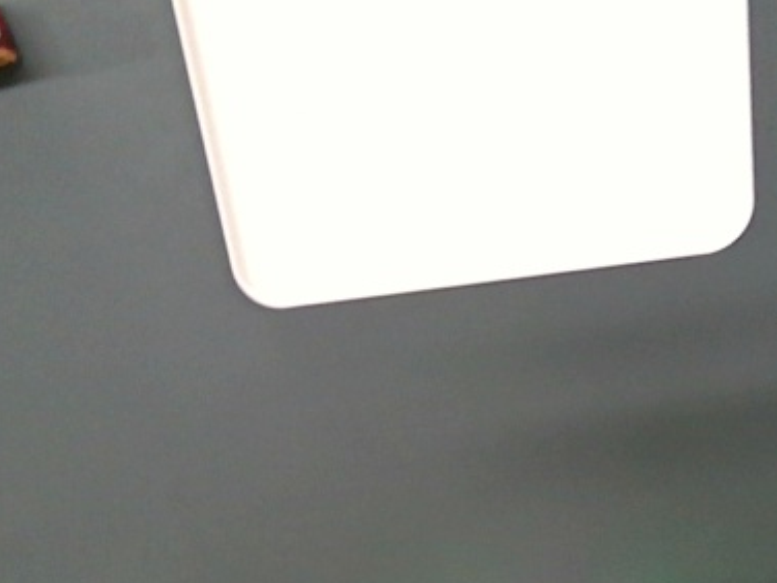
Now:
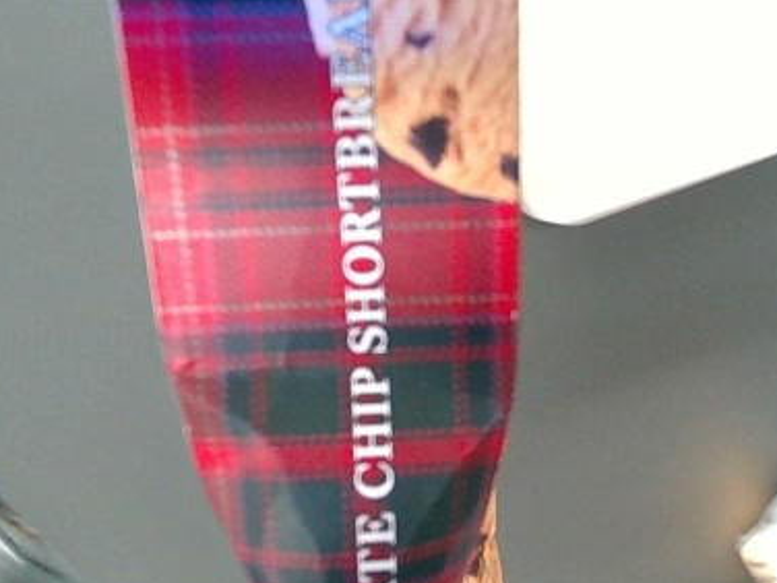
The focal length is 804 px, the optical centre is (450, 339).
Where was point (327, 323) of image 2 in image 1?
out of view
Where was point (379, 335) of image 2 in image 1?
out of view
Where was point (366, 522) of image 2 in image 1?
out of view
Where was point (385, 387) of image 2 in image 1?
out of view
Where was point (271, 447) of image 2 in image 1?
out of view
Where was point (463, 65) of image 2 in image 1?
out of view
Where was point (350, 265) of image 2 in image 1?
out of view
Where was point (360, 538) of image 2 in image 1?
out of view
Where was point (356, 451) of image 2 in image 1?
out of view
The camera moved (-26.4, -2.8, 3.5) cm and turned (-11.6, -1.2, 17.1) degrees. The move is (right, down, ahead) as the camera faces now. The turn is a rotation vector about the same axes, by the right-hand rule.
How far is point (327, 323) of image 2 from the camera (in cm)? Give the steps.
Match in image 1: out of view, so can't triangulate
Depth ≈ 8.1 cm
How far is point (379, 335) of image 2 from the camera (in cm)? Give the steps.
Match in image 1: out of view, so can't triangulate
Depth ≈ 8.2 cm
